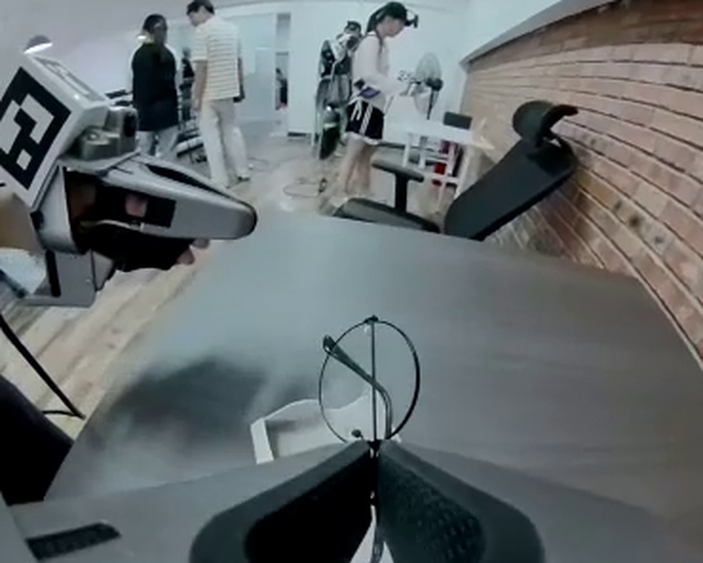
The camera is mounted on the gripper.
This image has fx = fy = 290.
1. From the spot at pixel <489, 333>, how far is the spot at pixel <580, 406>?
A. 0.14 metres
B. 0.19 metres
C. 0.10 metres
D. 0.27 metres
A
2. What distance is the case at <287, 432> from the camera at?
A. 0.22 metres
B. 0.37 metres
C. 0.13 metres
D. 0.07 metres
A
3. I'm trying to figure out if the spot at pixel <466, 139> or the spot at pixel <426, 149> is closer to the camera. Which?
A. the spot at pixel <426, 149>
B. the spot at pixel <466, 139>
B
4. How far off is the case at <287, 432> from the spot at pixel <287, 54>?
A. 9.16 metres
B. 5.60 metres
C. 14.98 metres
B
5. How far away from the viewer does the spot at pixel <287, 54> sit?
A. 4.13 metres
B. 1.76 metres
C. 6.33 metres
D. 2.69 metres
A
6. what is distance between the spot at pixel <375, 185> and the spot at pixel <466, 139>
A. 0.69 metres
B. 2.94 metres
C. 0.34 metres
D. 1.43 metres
D
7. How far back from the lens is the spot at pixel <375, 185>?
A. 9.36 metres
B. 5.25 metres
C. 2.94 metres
C
